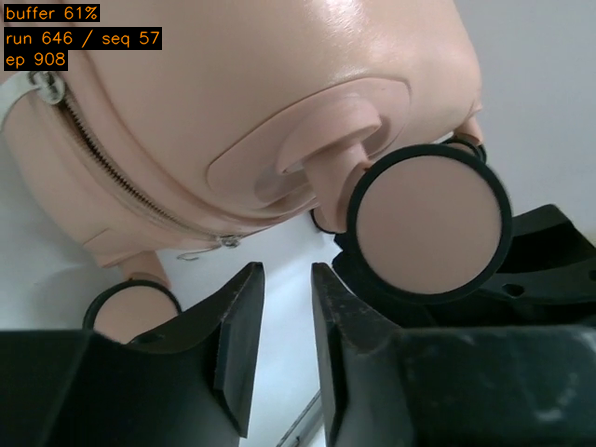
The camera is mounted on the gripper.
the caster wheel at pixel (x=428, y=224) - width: 54 millimetres
